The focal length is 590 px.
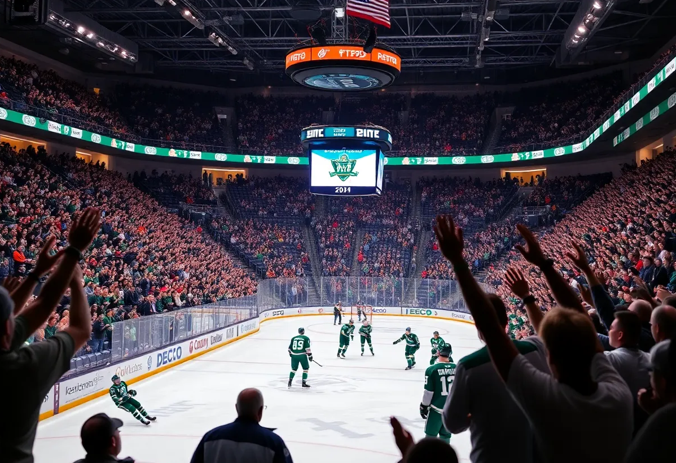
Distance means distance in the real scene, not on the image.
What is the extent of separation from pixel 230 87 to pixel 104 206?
2189 centimetres

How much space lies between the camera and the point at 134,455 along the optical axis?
1062cm

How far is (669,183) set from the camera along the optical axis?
20.9 m

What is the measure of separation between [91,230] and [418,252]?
39830 millimetres

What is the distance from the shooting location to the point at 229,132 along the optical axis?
4648 centimetres

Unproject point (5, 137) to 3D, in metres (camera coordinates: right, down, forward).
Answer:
(-17.72, -5.00, 31.63)

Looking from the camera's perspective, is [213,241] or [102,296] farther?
[213,241]

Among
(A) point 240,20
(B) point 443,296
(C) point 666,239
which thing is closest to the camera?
(C) point 666,239

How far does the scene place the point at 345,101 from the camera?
48583 millimetres

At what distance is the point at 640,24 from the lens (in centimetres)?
2947

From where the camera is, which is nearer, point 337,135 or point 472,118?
point 337,135

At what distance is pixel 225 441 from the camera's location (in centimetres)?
383

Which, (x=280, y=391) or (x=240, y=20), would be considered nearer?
(x=280, y=391)

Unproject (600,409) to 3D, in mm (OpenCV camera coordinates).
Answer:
(1027, 694, 2324)

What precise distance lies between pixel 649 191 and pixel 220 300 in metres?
18.5

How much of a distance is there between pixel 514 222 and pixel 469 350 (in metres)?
18.5

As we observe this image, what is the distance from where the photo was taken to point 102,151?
39.2 m

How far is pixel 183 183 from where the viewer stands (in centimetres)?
4259

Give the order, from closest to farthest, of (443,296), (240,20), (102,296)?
(102,296) < (240,20) < (443,296)

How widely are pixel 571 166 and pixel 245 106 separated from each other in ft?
82.6

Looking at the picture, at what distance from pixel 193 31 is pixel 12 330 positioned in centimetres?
3568

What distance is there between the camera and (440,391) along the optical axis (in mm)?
9801

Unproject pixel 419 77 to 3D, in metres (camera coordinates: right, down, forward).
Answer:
(6.53, -12.31, 47.59)
